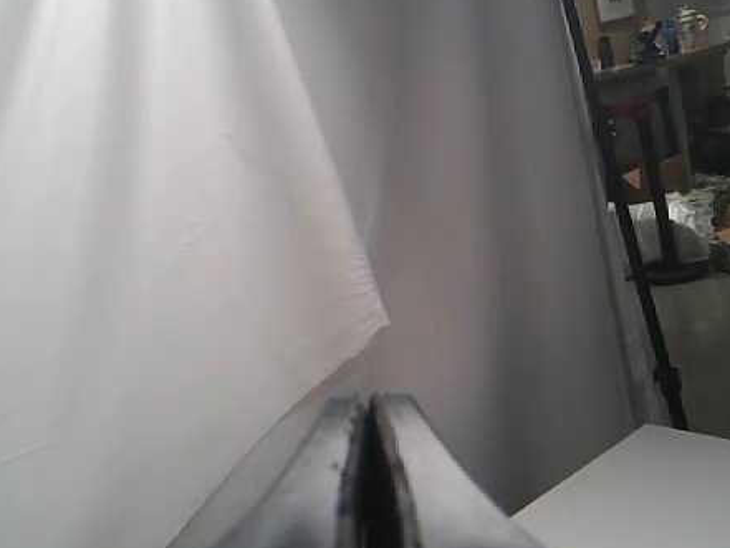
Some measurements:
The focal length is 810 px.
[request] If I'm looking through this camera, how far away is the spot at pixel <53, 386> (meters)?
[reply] The depth is 0.781 meters.
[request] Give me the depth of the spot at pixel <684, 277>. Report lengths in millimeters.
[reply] About 3079 millimeters from the camera.
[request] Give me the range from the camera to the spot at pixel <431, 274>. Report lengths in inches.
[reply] It's about 39.7 inches away.
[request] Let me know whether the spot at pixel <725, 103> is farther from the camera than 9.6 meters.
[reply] No.
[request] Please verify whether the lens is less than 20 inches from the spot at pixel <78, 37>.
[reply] No.
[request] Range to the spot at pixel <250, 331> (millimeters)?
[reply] Around 888 millimeters.
